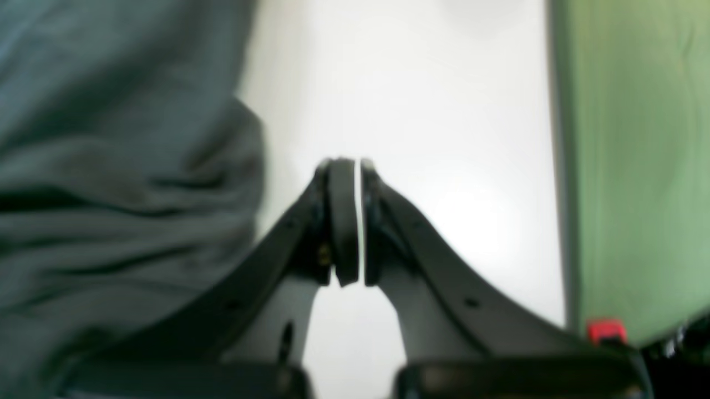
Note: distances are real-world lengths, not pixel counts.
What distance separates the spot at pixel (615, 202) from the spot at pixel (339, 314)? around 216 millimetres
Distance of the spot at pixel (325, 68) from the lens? around 178 millimetres
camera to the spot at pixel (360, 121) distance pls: around 183 millimetres
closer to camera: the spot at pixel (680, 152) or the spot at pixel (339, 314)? the spot at pixel (339, 314)
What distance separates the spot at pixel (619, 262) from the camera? around 225 millimetres
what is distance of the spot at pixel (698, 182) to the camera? around 238 millimetres
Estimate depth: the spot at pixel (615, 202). around 223 millimetres
